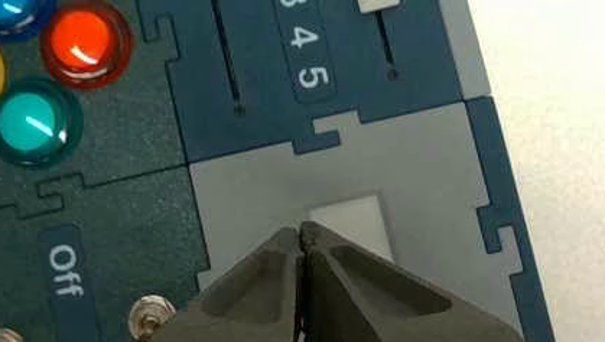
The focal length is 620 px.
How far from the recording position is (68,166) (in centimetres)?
20.8

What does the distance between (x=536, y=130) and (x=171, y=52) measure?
0.606 ft

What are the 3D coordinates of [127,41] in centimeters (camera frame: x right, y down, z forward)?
(-6.1, -4.5, 20.9)

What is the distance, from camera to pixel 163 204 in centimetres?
21.0

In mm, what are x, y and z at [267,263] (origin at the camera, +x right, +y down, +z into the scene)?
(-6, 17, 112)

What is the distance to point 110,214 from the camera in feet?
0.684

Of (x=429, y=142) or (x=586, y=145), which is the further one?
(x=586, y=145)

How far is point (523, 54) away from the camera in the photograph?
304 mm

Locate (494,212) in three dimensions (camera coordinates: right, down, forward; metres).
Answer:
(0.065, 0.014, 0.215)

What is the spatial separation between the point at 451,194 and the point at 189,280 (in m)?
0.094

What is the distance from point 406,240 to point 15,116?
0.456 feet

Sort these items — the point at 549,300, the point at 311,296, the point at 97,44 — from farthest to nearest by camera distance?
the point at 549,300 → the point at 97,44 → the point at 311,296

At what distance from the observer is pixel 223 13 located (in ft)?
0.696

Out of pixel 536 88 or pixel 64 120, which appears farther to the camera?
pixel 536 88

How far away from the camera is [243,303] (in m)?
0.094

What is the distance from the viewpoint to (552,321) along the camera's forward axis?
302mm

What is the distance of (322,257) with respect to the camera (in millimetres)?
118

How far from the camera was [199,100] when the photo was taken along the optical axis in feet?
0.692

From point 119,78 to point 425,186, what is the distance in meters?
0.112

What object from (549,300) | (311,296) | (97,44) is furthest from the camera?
(549,300)

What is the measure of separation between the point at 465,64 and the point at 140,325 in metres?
0.143

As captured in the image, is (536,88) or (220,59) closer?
(220,59)

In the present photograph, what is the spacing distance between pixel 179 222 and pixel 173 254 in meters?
0.011
